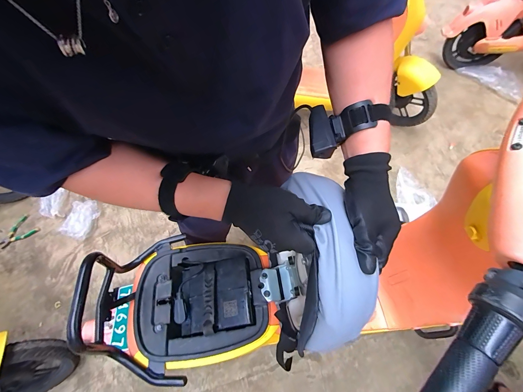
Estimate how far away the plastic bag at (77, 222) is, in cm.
135.5
